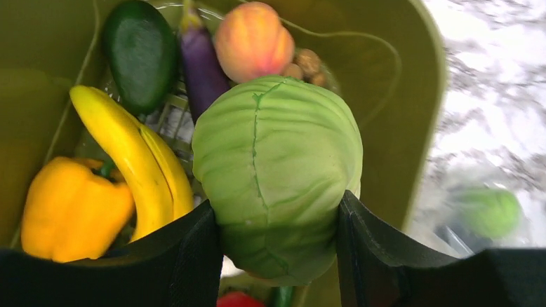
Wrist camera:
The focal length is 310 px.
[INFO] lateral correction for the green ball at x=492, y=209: right
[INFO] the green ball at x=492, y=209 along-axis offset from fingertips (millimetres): 110
